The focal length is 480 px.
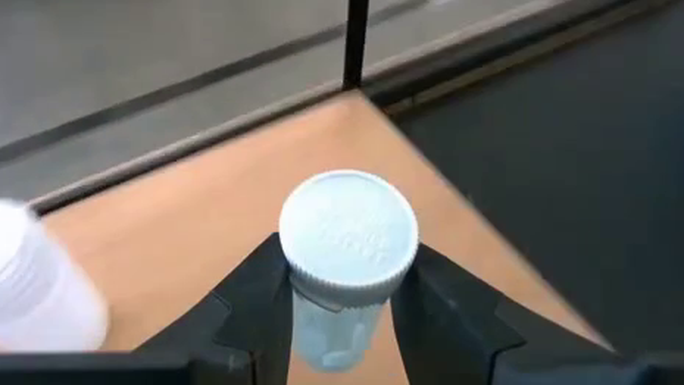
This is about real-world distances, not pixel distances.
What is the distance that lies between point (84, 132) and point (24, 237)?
1509mm

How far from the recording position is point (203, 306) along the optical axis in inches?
2.78

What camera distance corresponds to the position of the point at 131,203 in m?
0.205

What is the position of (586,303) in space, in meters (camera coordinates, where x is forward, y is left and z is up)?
(0.233, -0.112, -0.051)

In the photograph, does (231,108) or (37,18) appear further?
(37,18)

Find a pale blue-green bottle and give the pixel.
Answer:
[342, 269]

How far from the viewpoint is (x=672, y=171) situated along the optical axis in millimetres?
285

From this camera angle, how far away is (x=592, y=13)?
0.368m

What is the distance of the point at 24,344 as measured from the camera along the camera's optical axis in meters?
0.138

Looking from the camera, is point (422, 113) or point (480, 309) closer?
point (480, 309)

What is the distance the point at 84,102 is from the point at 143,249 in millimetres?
1574

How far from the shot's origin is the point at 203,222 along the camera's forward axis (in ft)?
0.657

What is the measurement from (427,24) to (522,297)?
5.771 feet

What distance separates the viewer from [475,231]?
0.203m

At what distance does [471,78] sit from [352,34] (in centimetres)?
13.1

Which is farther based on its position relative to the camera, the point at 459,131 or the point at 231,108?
the point at 231,108

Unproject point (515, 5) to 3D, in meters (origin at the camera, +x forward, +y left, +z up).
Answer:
(1.877, -0.667, 0.728)

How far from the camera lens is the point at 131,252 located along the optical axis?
0.190m
